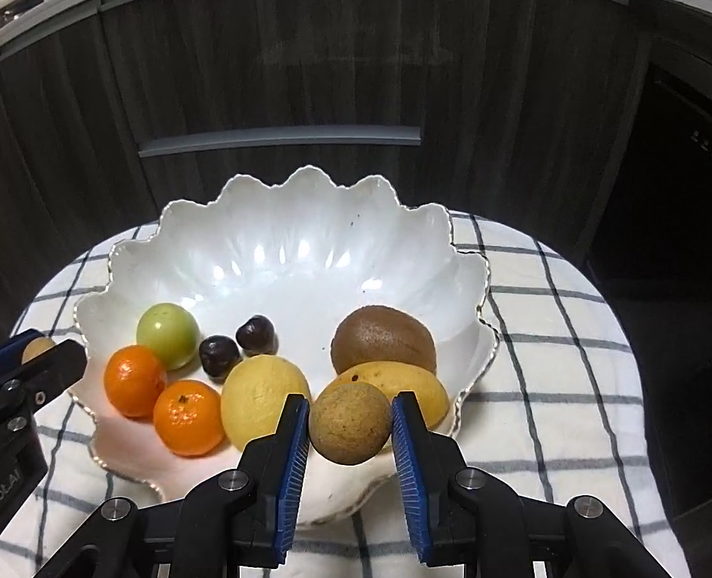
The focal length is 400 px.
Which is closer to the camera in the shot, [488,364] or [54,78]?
[488,364]

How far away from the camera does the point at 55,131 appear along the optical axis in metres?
0.67

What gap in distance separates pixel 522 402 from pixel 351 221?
203 mm

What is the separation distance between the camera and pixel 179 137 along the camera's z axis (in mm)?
708

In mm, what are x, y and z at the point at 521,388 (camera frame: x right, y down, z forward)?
(119, 71, 262)

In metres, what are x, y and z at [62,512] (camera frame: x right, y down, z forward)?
(-0.207, 0.157, 0.189)

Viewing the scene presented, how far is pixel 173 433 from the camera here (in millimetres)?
205

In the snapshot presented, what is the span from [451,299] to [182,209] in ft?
0.77

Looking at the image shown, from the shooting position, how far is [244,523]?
0.212 feet

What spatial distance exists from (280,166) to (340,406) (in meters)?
0.71

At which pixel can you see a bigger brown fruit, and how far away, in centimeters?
(350, 422), 10.8 centimeters

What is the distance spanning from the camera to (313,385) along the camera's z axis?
0.26 metres

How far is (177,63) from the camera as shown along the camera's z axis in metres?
0.59

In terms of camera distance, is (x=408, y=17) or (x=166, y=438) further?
(x=408, y=17)

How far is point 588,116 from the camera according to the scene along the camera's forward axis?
602 mm

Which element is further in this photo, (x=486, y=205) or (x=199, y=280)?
(x=486, y=205)

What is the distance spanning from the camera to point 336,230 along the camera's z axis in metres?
0.34

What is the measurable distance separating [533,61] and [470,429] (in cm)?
61.7
